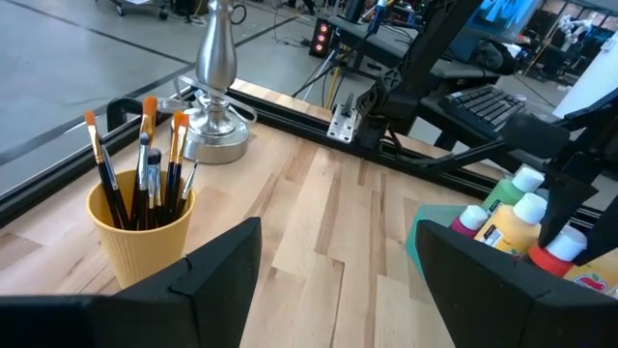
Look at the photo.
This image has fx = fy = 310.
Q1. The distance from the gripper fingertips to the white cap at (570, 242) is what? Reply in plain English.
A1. Distance from the fingertips to the white cap at (570, 242): 10.7 in.

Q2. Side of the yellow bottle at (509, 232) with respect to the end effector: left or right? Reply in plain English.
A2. Measured against the claw, the yellow bottle at (509, 232) lies right.

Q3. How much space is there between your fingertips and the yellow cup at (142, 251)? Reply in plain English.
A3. Right now, the yellow cup at (142, 251) is 8.2 in from the gripper tips.

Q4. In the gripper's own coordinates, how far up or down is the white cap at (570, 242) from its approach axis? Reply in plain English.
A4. The up/down offset of the white cap at (570, 242) from the tool axis, in gripper coordinates, is 3.5 in down.

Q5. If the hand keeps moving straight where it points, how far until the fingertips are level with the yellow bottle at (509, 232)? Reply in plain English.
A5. The along-axis distance from the fingertips to the yellow bottle at (509, 232) works out to 7.7 in.

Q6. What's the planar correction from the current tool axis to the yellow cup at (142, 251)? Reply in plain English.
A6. To center the yellow cup at (142, 251) on the tool axis, the gripper moves 5.8 in left and 3.4 in down.

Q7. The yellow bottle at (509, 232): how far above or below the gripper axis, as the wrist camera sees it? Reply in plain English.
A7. In the gripper's frame, the yellow bottle at (509, 232) sits relative to its pointing line, up or down, at 4.5 in down.

